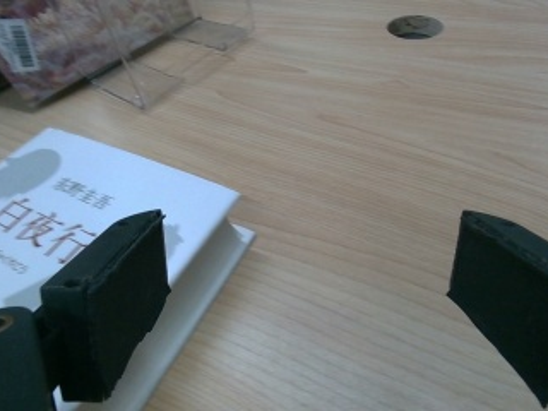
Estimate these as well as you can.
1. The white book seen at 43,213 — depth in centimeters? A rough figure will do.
about 18 cm
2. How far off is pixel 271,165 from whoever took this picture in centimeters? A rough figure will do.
about 24 cm
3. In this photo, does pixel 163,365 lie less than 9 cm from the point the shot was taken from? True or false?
false
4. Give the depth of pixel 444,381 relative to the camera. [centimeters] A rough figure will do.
about 15 cm
